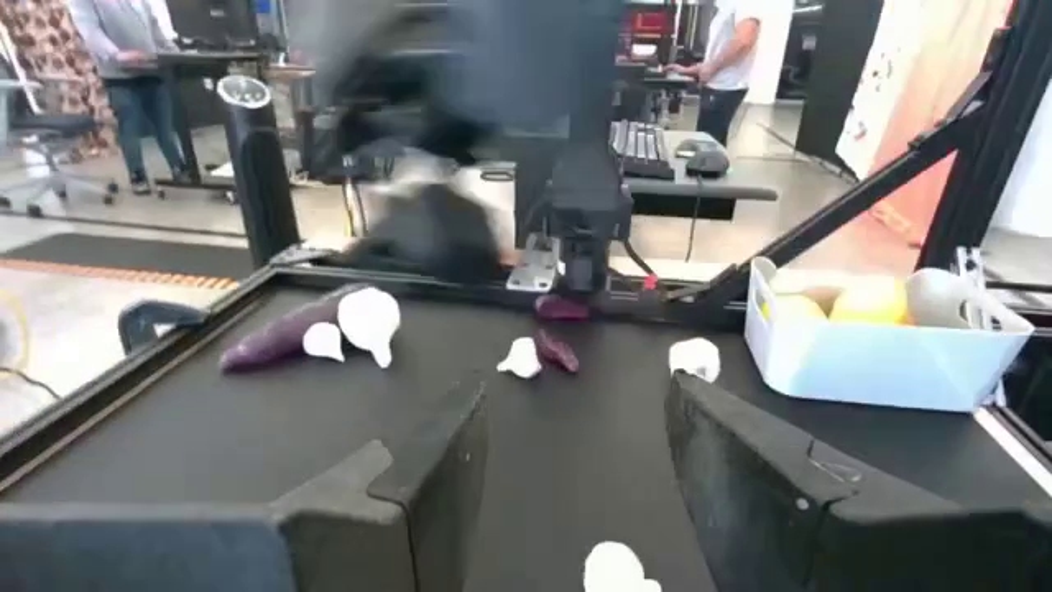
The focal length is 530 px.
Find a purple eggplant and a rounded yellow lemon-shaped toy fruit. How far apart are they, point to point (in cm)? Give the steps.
Purple eggplant: pixel (553, 351), depth ≈ 49.8 cm
Rounded yellow lemon-shaped toy fruit: pixel (872, 303), depth ≈ 46.3 cm
Offset across the image ≈ 28.2 cm
Depth offset = 49.8 - 46.3 = 3.5 cm
Total distance = sqrt(offset across the image^2 + depth offset^2) = sqrt(28.2^2 + 3.5^2) = 28.4 cm
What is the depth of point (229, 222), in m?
3.30
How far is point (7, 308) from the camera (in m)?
2.26
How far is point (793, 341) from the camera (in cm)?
44.1
